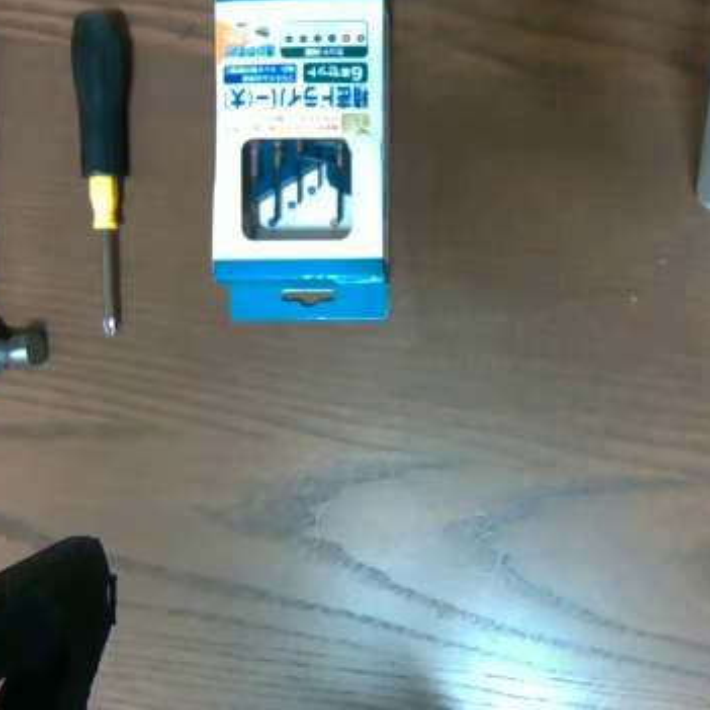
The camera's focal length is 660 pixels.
For alignment with the box near (298, 205), the direction of travel is left.
Projected onto the approach axis, the distance from the fingertips to the box near (298, 205) comes to 0.23 m.
